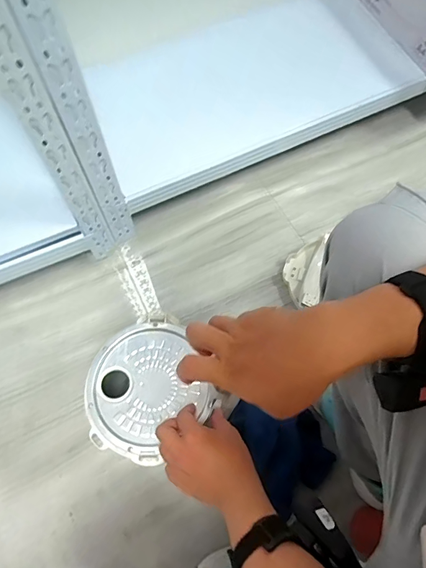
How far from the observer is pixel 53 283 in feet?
2.75

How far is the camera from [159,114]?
1441 mm

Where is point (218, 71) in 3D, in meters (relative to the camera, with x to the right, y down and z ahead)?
(0.021, -0.765, 1.366)

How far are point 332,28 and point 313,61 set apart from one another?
0.363ft

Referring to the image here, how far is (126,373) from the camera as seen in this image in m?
0.58

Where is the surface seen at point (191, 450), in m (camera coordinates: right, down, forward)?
(-0.026, 0.202, 0.461)

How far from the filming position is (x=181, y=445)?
46.7cm

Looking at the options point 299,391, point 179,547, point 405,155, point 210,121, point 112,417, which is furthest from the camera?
point 210,121

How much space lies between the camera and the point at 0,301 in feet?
2.70

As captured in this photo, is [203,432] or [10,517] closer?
[203,432]

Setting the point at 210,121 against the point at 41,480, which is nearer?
the point at 41,480

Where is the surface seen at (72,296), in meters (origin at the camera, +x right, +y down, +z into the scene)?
(-0.305, 0.026, 0.823)

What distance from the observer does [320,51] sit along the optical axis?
3.823 ft

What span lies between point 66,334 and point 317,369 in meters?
0.64

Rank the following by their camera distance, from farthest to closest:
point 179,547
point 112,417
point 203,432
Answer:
point 179,547
point 112,417
point 203,432

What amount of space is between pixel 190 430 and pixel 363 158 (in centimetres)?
86.1

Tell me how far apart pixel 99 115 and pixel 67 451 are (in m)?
1.20

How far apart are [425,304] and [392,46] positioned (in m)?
1.04

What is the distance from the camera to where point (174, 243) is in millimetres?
909

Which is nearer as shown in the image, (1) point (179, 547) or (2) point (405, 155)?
(1) point (179, 547)

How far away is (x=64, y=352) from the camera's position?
30.92 inches

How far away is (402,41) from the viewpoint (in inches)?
39.52

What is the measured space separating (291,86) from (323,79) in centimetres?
12.5
